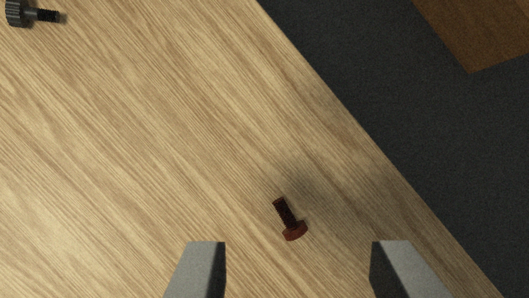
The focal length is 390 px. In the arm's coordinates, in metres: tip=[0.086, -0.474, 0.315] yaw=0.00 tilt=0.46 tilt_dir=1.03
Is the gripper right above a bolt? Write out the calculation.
Bolt: pixel (289, 221)
Going straight down, the gripper lands at: (206, 208)
Offset right in the image ≈ 0.070 m
Offset up in the image ≈ -0.012 m
Image right, in the arm's axes = (cos(yaw), sin(yaw)) = (cos(0.00), sin(0.00)) = (1.000, 0.000)
Image up, in the arm's axes = (-sin(yaw), cos(yaw)) = (0.000, 1.000)
Move = offset right × image right + offset up × image up = 0.070 × (1.000, 0.000) + (-0.012) × (0.000, 1.000) = (0.070, -0.012) m
Target = tip + move = (0.086, -0.474) + (0.070, -0.012) = (0.156, -0.486) m
Length of the move = √(0.070² + (-0.012)²) = 0.071 m
Lined up (within 0.02 m)? 0.071 ≥ 0.02, so no
